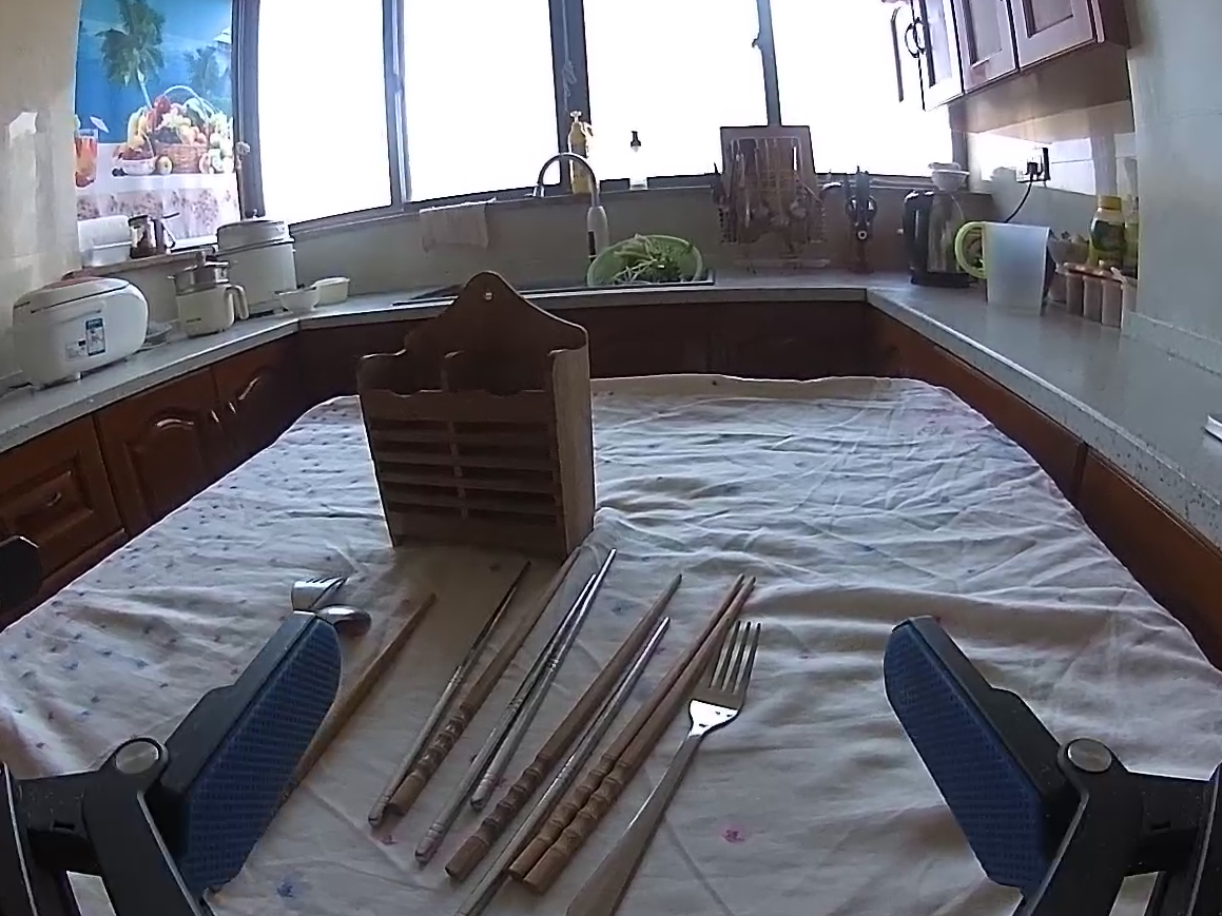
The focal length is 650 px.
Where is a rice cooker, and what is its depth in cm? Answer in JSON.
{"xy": [72, 327], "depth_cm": 102.1}
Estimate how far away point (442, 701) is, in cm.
28.8
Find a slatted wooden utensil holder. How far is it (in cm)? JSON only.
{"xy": [477, 422], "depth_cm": 40.3}
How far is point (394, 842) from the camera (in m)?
0.206
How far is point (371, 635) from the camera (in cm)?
34.3
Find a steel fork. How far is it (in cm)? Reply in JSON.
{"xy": [716, 698], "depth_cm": 28.3}
